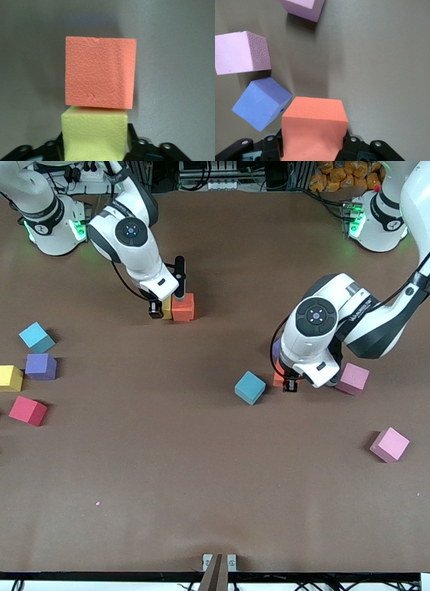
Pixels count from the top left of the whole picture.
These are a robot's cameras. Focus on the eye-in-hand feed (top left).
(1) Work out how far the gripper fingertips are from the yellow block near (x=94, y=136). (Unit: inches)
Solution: 2.0
